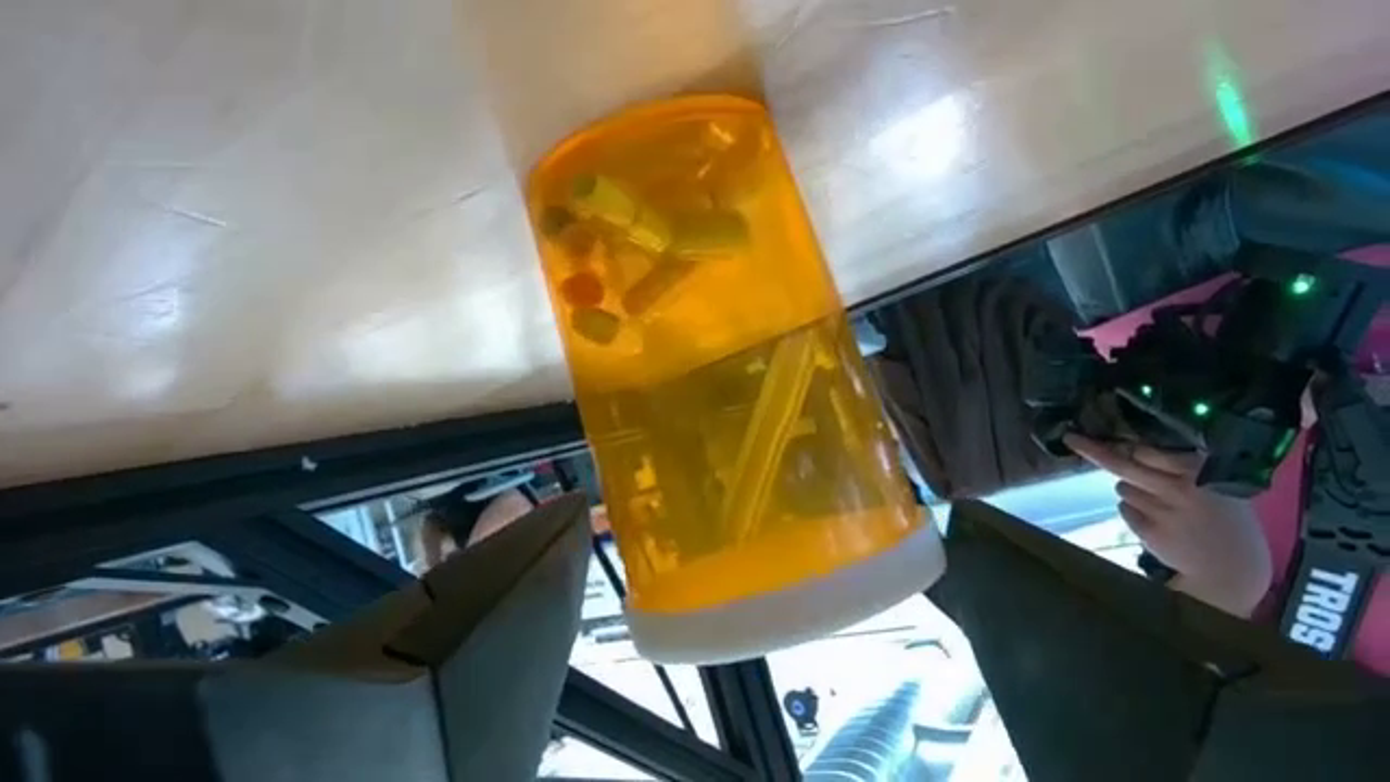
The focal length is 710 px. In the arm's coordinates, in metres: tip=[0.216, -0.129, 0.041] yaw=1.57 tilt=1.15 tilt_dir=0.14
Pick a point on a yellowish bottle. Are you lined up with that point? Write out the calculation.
Yellowish bottle: at (774, 533)
Spot straight below the gripper: (658, 193)
Error right in the image ~ -0.001 m
Error up in the image ~ 0.027 m (measured in the arm's xy plane; from this camera angle, the point appears below the landing spot)
Image right, in the arm's axes = (cos(yaw), sin(yaw)) = (cos(1.57), sin(1.57)) = (0.001, 1.000)
Image up, in the arm's axes = (-sin(yaw), cos(yaw)) = (-1.000, 0.001)
Move = error right * image right + error up * image up = -0.001 * (0.001, 1.000) + 0.027 * (-1.000, 0.001) = (-0.027, -0.001) m
New position = tip + move = (0.216, -0.129) + (-0.027, -0.001) = (0.189, -0.130) m
Length of the move = sqrt((-0.027)**2 + (-0.001)**2) = 0.027 m
Lined up (within 0.02 m)? 0.027 >= 0.02, so no
